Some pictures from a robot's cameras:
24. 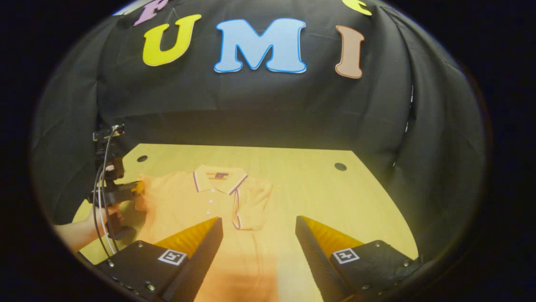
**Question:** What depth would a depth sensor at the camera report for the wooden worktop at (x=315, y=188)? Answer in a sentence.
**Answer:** The depth of the wooden worktop at (x=315, y=188) is 0.440 metres.

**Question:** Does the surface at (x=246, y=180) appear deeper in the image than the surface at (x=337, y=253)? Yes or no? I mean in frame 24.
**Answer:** yes

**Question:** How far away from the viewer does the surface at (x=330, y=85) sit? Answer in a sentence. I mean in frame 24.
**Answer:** The range from the camera to the surface at (x=330, y=85) is 0.533 metres.

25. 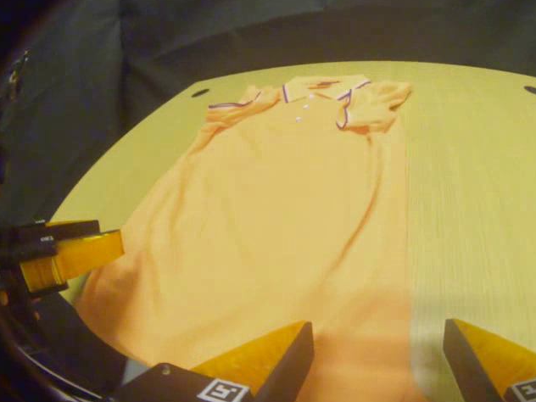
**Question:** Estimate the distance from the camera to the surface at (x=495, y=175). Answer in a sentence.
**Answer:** From where the picture was taken, the surface at (x=495, y=175) is about 0.205 metres away.

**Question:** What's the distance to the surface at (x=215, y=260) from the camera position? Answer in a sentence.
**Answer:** The depth of the surface at (x=215, y=260) is 0.244 metres.

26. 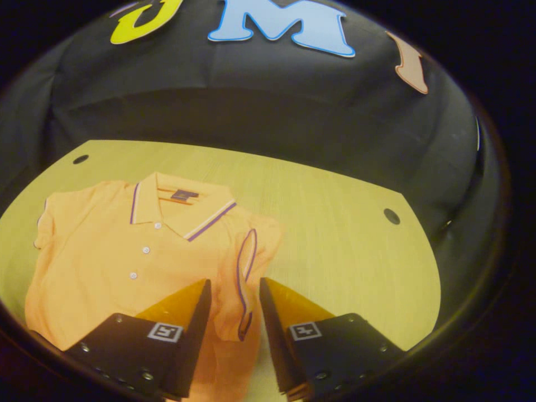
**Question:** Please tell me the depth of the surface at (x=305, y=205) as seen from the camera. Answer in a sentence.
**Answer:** The depth of the surface at (x=305, y=205) is 0.314 metres.

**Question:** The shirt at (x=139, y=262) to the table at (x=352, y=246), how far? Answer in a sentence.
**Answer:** The straight-line distance between the shirt at (x=139, y=262) and the table at (x=352, y=246) is 0.306 metres.

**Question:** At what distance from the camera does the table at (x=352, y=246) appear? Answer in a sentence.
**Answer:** The distance from the camera to the table at (x=352, y=246) comes out to 0.262 metres.

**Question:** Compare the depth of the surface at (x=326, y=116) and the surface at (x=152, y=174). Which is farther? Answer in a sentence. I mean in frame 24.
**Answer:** When the surface at (x=326, y=116) and the surface at (x=152, y=174) are compared by camera distance, the farther is the surface at (x=326, y=116).

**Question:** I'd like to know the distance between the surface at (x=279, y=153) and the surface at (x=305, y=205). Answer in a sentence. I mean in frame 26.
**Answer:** Going straight from the surface at (x=279, y=153) to the surface at (x=305, y=205) covers 0.193 metres.

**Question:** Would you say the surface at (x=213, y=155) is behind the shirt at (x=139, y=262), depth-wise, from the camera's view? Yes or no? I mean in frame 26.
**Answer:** yes

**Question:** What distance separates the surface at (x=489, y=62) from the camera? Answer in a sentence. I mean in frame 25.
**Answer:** The distance between the lens and the surface at (x=489, y=62) is 0.426 metres.

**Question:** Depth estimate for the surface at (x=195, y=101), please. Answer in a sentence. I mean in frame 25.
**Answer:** The surface at (x=195, y=101) sits 0.649 metres from the camera.

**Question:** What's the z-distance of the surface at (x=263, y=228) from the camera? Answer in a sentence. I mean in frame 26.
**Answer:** From where the picture was taken, the surface at (x=263, y=228) is about 0.248 metres away.

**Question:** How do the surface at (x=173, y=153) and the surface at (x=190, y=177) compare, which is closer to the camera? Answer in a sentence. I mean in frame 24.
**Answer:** Depth-wise, of the surface at (x=173, y=153) and the surface at (x=190, y=177), the nearer is the surface at (x=190, y=177).

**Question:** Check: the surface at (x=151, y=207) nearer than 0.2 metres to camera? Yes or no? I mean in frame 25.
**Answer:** no

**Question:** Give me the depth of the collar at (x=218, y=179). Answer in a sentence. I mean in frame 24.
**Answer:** The collar at (x=218, y=179) lies at roughly 0.437 metres from the camera.

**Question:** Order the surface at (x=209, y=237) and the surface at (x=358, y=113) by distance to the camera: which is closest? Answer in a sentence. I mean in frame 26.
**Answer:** Between the surface at (x=209, y=237) and the surface at (x=358, y=113), the one that comes first in depth is the surface at (x=209, y=237).

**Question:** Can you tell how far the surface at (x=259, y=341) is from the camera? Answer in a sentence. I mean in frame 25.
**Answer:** The camera depth at the surface at (x=259, y=341) is 0.124 metres.

